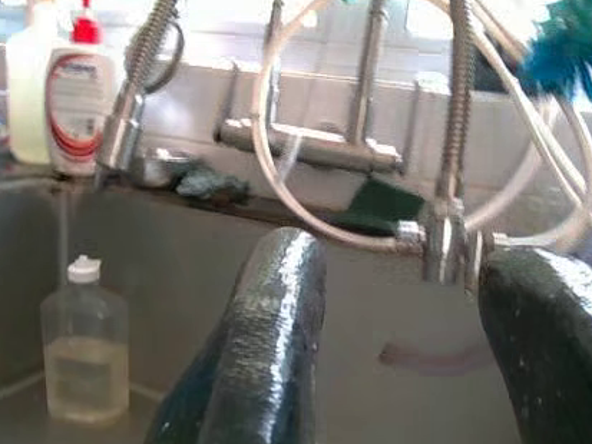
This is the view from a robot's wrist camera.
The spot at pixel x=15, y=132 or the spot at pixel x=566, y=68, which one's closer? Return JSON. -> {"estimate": "spot at pixel x=566, y=68"}
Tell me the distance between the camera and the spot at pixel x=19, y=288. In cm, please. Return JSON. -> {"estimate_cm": 58.8}
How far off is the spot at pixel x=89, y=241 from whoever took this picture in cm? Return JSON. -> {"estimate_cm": 61.0}
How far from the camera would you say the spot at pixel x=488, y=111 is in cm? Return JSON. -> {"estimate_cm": 48.9}
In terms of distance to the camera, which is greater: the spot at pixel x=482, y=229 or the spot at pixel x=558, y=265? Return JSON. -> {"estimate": "spot at pixel x=482, y=229"}
